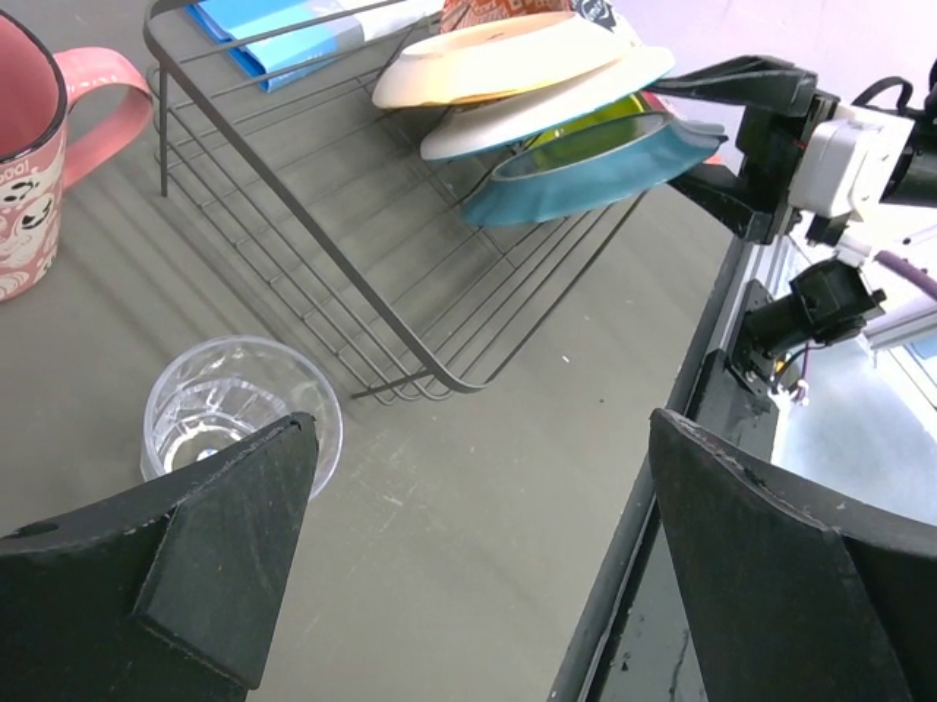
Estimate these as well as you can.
A person stands in front of the camera, facing it. Which of their hands, left or right, is nearer to the pink mug?
=> right
Which side of the gripper, from the camera's view, would an incorrect description put the pink mug on, left or right?
=> right
